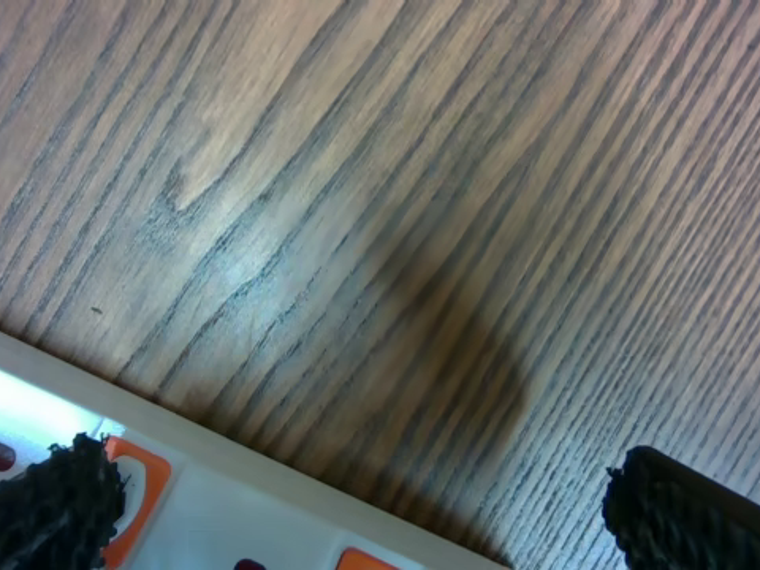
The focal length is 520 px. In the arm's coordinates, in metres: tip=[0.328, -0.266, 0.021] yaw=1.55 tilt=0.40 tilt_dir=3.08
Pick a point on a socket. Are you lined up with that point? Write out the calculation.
Socket: pixel (269, 515)
Going straight down, the gripper lands at: (371, 422)
Offset right in the image ≈ -0.021 m
Offset up in the image ≈ -0.013 m
Image right, in the arm's axes = (cos(yaw), sin(yaw)) = (cos(1.55), sin(1.55)) = (0.021, 1.000)
Image up, in the arm's axes = (-sin(yaw), cos(yaw)) = (-1.000, 0.021)
Move = offset right × image right + offset up × image up = -0.021 × (0.021, 1.000) + (-0.013) × (-1.000, 0.021) = (0.013, -0.021) m
Target = tip + move = (0.328, -0.266) + (0.013, -0.021) = (0.341, -0.287) m
Distance to move = √(0.013² + (-0.021)²) = 0.025 m
Lined up (within 0.02 m)? 0.025 ≥ 0.02, so no
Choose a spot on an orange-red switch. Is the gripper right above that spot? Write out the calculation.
Orange-red switch: pixel (133, 474)
Going straight down, the gripper lands at: (371, 422)
Offset right in the image ≈ -0.048 m
Offset up in the image ≈ -0.004 m
Image right, in the arm's axes = (cos(yaw), sin(yaw)) = (cos(1.55), sin(1.55)) = (0.021, 1.000)
Image up, in the arm's axes = (-sin(yaw), cos(yaw)) = (-1.000, 0.021)
Move = offset right × image right + offset up × image up = -0.048 × (0.021, 1.000) + (-0.004) × (-1.000, 0.021) = (0.003, -0.048) m
Target = tip + move = (0.328, -0.266) + (0.003, -0.048) = (0.331, -0.314) m
Distance to move = √(0.003² + (-0.048)²) = 0.048 m
Lined up (within 0.02 m)? 0.048 ≥ 0.02, so no
